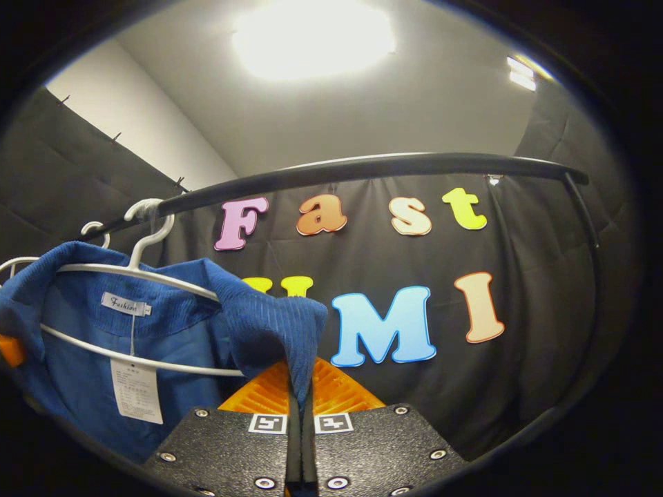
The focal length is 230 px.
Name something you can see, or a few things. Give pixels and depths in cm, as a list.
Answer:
- rail [382,166]: 12.4 cm

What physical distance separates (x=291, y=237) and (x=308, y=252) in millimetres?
118

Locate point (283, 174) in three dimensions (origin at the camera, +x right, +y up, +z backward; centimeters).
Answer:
(-3.0, 5.4, -13.3)

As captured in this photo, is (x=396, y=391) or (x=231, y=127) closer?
(x=396, y=391)

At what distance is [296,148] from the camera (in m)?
2.183

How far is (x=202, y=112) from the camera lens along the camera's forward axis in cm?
144.6

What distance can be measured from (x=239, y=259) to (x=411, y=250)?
2.192ft

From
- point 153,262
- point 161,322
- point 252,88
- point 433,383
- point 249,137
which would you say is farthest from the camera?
point 249,137

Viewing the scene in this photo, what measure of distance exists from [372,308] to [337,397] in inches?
23.63

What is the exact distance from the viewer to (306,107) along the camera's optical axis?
64.32 inches

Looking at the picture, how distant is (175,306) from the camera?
160 millimetres

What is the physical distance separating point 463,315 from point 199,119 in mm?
2545

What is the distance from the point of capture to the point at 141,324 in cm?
13.2

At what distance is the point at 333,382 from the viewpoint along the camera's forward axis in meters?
0.095

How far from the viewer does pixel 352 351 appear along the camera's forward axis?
1.898 feet

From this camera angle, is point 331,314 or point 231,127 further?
point 231,127

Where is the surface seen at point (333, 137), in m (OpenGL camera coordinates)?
(0.065, 1.319, -2.063)

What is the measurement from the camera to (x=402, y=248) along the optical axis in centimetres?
76.5
